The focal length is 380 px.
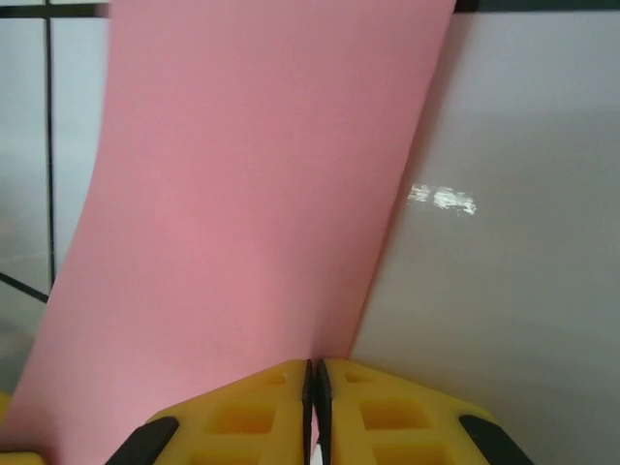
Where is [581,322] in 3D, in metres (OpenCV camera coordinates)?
(0.049, 0.015, 0.068)

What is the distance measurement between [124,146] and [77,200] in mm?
30

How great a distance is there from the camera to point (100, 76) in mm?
113

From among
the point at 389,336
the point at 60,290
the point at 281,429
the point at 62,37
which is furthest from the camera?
the point at 60,290

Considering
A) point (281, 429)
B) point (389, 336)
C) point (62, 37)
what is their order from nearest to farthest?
point (281, 429), point (389, 336), point (62, 37)

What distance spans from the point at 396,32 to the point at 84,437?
16.0 cm

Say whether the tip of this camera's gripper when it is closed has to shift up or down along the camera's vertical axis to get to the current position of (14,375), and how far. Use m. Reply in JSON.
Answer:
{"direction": "down", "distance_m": 0.026}

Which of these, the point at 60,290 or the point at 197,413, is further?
the point at 60,290

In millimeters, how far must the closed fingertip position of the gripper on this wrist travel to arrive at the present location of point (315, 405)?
7

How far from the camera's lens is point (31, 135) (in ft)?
0.44

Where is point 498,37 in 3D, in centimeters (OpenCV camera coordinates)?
(3.3, -3.5, 6.7)

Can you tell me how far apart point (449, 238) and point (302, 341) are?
43 millimetres

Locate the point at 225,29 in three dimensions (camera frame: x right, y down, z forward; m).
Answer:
(-0.020, -0.049, 0.090)

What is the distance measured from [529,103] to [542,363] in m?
0.05

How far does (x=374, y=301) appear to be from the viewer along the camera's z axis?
8.5cm

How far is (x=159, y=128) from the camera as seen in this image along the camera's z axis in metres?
0.10

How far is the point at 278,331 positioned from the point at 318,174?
0.133 feet

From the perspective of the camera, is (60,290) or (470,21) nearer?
(470,21)

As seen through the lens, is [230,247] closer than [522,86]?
No

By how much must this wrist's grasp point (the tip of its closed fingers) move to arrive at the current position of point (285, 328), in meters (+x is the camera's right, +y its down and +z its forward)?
(-0.008, -0.011, 0.003)

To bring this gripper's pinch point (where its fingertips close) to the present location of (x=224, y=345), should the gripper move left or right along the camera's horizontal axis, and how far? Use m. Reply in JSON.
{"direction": "left", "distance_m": 0.026}

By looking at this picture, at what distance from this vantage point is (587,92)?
6.2 cm

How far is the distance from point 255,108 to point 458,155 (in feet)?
0.15

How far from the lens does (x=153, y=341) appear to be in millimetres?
118

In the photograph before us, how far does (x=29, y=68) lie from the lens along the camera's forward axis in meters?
0.13

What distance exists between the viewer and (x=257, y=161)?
9.2cm

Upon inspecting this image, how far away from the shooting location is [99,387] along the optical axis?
135 mm
